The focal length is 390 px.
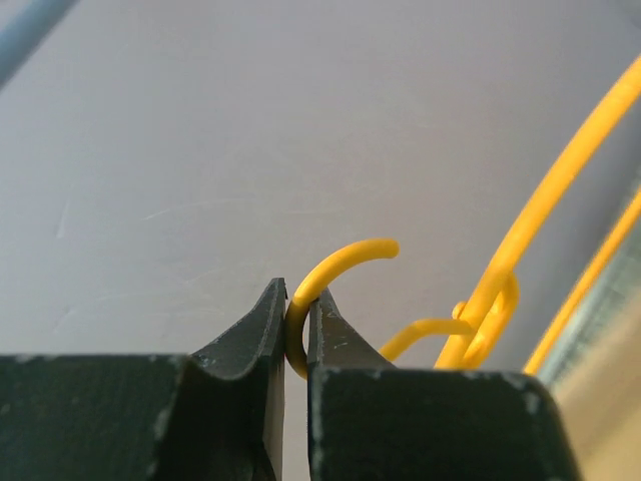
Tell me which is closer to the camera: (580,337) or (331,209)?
(331,209)

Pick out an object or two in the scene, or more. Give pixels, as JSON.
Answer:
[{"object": "bare yellow hanger", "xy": [341, 263]}]

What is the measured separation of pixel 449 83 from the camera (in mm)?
279

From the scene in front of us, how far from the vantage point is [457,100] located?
0.284m

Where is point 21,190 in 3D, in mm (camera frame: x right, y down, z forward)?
(-161, -28, 210)

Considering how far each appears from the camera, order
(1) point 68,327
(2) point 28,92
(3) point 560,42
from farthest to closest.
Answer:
(3) point 560,42, (1) point 68,327, (2) point 28,92

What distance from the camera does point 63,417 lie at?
3.2cm

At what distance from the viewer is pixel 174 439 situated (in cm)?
3.1

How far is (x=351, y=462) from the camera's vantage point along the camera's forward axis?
3.0 centimetres

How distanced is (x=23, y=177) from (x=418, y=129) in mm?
245

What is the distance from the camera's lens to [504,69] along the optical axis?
29.2 centimetres

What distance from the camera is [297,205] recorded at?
0.862 feet

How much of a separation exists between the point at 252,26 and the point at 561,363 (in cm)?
33.9

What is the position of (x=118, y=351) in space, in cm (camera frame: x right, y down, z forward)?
(-12.8, 6.9, 24.8)

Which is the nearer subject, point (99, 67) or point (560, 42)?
point (99, 67)

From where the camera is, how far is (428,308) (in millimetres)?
322

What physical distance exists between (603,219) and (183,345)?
376 millimetres

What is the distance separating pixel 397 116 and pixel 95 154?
19.1 cm
